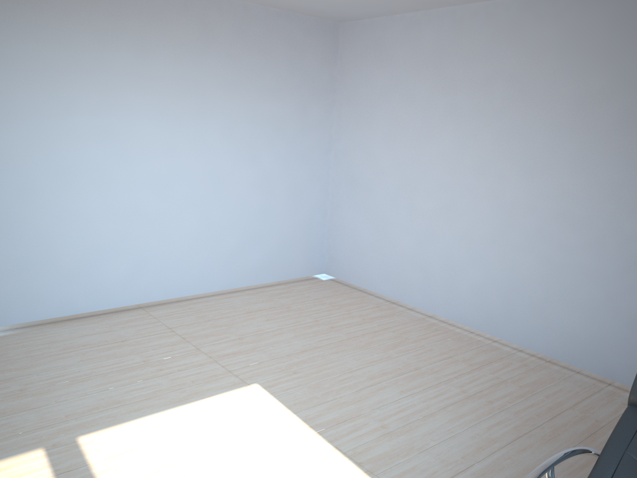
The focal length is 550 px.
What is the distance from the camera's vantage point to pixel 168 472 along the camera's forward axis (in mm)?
2861

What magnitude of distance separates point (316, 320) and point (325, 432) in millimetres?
1933

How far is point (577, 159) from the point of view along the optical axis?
4.27m

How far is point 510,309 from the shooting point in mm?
4825

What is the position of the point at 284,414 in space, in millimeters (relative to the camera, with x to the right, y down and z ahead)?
(-215, 1114, 3498)

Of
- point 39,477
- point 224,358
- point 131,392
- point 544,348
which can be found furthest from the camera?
point 544,348

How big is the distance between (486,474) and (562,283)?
2.00 m

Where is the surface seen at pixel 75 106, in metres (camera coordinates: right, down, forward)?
(-2.01, -1.09, 4.55)

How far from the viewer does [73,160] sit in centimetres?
462

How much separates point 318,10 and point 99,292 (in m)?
3.45

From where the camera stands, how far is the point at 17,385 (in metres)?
3.66

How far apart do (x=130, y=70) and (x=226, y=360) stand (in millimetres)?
2620

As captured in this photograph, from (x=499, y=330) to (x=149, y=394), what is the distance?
3.03 m

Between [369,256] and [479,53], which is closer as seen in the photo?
[479,53]

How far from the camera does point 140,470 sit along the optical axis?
9.40 ft

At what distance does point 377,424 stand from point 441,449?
1.38 feet

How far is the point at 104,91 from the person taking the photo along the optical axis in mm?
4680

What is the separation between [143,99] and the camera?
4902 millimetres

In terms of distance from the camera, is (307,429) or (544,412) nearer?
(307,429)

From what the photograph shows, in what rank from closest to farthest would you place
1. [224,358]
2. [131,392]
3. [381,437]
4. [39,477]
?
[39,477]
[381,437]
[131,392]
[224,358]

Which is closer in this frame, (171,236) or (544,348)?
(544,348)

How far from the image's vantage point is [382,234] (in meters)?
5.93

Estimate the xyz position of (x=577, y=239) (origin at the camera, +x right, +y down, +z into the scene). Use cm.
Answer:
(203, 1, 432)
